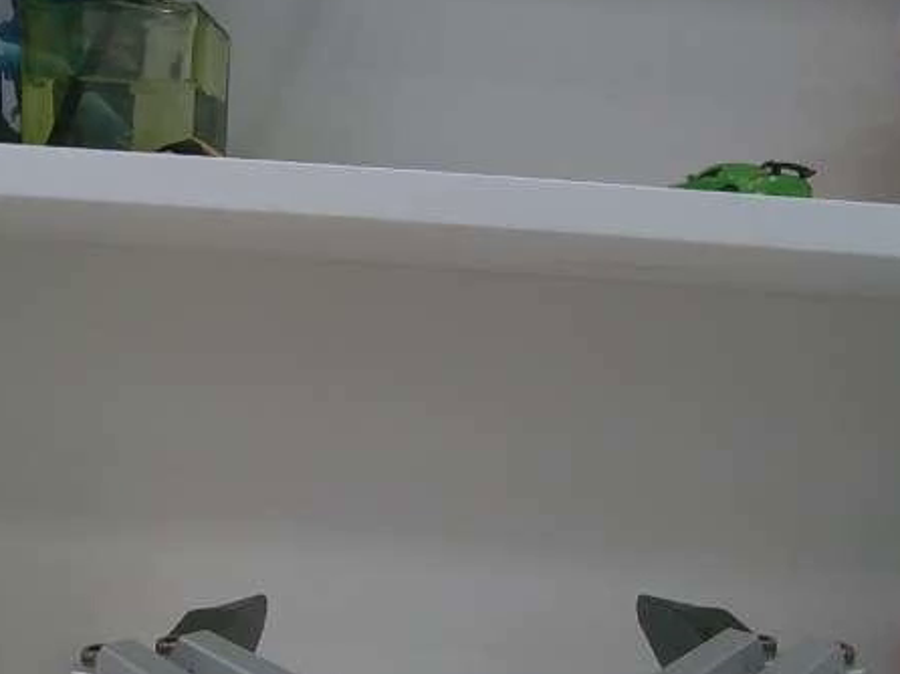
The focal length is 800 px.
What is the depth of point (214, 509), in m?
0.542
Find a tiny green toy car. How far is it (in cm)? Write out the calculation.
Position in the image: (729, 176)
Edges: (702, 173), (808, 181)
Apparent size = √((808 - 702)² + (181 - 173)²) = 106 px
True size ≈ 4.4 cm
Depth = focal length × true size / apparent size = 800 × 4.4 / 106 = 33.2 cm
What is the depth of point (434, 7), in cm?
49.3
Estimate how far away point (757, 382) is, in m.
0.518
